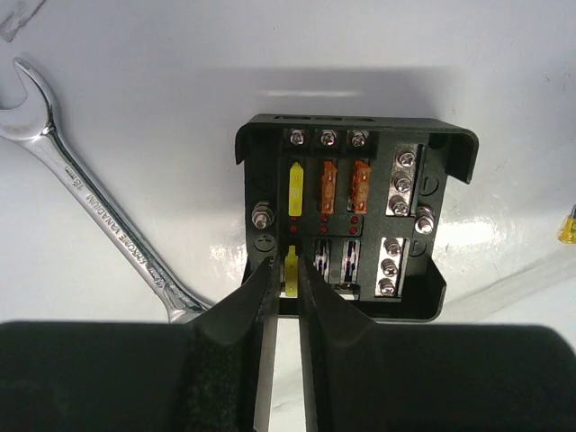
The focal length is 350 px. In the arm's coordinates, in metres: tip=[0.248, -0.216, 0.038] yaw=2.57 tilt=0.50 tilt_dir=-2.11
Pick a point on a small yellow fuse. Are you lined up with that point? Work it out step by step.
Small yellow fuse: pixel (567, 236)
Where the gripper would land: (274, 251)
Offset right in the image ≈ 0.144 m
Offset up in the image ≈ -0.002 m
Image right, in the arm's axes = (cos(yaw), sin(yaw)) = (cos(2.57), sin(2.57)) = (-0.841, 0.541)
Image up, in the arm's axes = (-sin(yaw), cos(yaw)) = (-0.541, -0.841)
Move = offset right · image right + offset up · image up = 0.144 · (-0.841, 0.541) + (-0.002) · (-0.541, -0.841) = (-0.120, 0.080) m
Target = tip + move = (0.248, -0.216) + (-0.120, 0.080) = (0.128, -0.136) m
Distance to move = √((-0.120)² + 0.080²) = 0.144 m
Lined up (within 0.02 m)? 0.144 ≥ 0.02, so no
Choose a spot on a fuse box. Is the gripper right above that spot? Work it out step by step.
Fuse box: pixel (345, 191)
Where the gripper would land: (274, 251)
Offset right in the image ≈ 0.029 m
Offset up in the image ≈ 0.028 m
Image right, in the arm's axes = (cos(yaw), sin(yaw)) = (cos(2.57), sin(2.57)) = (-0.841, 0.541)
Image up, in the arm's axes = (-sin(yaw), cos(yaw)) = (-0.541, -0.841)
Move = offset right · image right + offset up · image up = 0.029 · (-0.841, 0.541) + 0.028 · (-0.541, -0.841) = (-0.040, -0.008) m
Target = tip + move = (0.248, -0.216) + (-0.040, -0.008) = (0.208, -0.224) m
Distance to move = √((-0.040)² + (-0.008)²) = 0.041 m
Lined up (within 0.02 m)? 0.041 ≥ 0.02, so no
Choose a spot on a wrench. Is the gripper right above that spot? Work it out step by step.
Wrench: pixel (31, 125)
Where the gripper would land: (274, 251)
Offset right in the image ≈ -0.109 m
Offset up in the image ≈ 0.053 m
Image right, in the arm's axes = (cos(yaw), sin(yaw)) = (cos(2.57), sin(2.57)) = (-0.841, 0.541)
Image up, in the arm's axes = (-sin(yaw), cos(yaw)) = (-0.541, -0.841)
Move = offset right · image right + offset up · image up = -0.109 · (-0.841, 0.541) + 0.053 · (-0.541, -0.841) = (0.063, -0.104) m
Target = tip + move = (0.248, -0.216) + (0.063, -0.104) = (0.311, -0.320) m
Distance to move = √(0.063² + (-0.104)²) = 0.122 m
Lined up (within 0.02 m)? 0.122 ≥ 0.02, so no
